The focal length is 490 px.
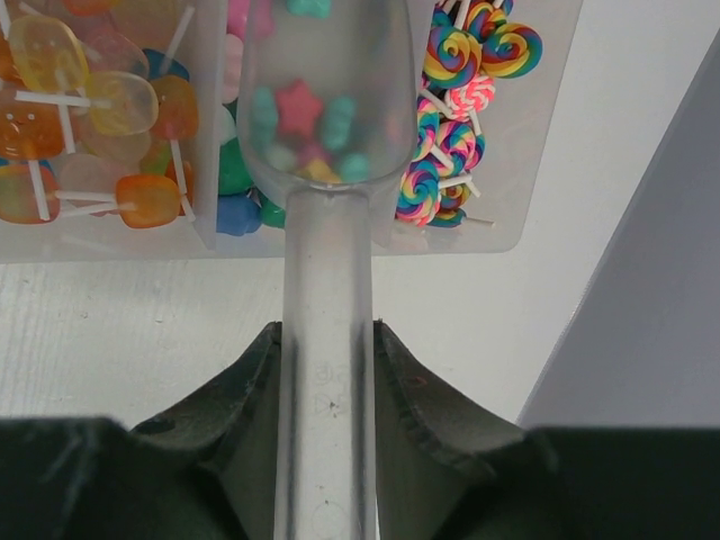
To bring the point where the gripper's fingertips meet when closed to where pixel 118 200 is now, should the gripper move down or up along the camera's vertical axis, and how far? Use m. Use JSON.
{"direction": "up", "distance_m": 0.044}

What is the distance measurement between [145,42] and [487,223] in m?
0.167

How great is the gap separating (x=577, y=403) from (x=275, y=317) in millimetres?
288

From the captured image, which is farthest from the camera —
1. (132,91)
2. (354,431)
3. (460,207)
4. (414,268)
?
(414,268)

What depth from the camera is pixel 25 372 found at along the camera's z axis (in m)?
0.201

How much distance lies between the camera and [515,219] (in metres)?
0.233

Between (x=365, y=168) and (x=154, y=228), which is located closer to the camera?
(x=365, y=168)

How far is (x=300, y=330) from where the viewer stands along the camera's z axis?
12.3 centimetres

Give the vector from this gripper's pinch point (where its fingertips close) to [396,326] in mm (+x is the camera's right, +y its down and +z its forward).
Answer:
(31, 15, 145)

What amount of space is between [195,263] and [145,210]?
0.167 feet

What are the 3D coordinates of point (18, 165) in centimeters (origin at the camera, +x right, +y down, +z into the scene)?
(-11.2, -3.4, 15.2)

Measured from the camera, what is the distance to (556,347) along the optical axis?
39.0cm

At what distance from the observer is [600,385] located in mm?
403

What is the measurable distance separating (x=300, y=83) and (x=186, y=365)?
0.165 metres

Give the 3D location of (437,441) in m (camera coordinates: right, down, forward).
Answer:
(0.010, 0.022, 0.062)

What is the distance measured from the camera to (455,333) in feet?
1.056

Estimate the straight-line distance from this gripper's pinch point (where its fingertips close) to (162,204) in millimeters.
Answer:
81

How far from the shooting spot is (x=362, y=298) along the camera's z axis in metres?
0.127

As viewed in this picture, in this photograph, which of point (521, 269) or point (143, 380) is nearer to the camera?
point (143, 380)

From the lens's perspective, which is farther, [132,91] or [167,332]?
[167,332]

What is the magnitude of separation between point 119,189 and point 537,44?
17.9 centimetres

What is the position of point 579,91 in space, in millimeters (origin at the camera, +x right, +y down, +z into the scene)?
(130, -106, 296)

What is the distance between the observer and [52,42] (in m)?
0.143

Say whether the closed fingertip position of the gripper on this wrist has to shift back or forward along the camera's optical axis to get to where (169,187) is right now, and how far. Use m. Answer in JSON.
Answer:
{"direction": "forward", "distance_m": 0.026}

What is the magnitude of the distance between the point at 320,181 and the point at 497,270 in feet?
0.712

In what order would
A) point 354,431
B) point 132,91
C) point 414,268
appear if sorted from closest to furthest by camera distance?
point 354,431, point 132,91, point 414,268

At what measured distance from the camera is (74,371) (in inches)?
8.32
